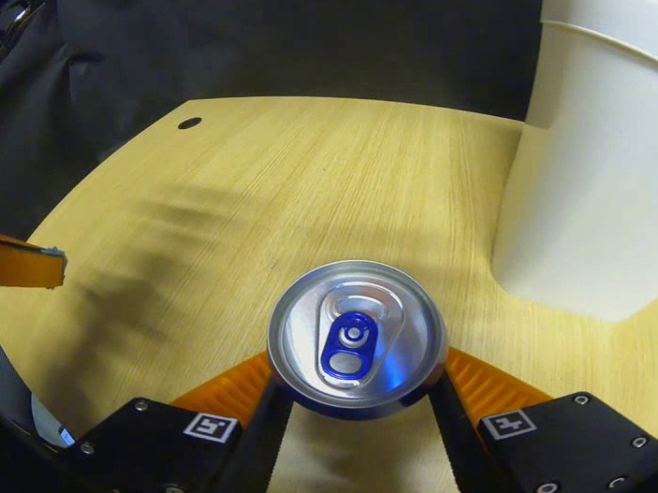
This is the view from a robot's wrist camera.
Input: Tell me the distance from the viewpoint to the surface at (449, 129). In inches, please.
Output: Around 15.2 inches
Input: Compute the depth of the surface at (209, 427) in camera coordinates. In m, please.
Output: Around 0.071 metres
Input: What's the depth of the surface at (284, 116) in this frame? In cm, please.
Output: Around 44.6 centimetres
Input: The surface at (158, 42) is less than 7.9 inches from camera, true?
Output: No
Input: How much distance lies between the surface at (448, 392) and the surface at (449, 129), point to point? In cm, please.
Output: Around 41.3 centimetres
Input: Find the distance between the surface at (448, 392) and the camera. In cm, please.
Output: Around 9.7 centimetres
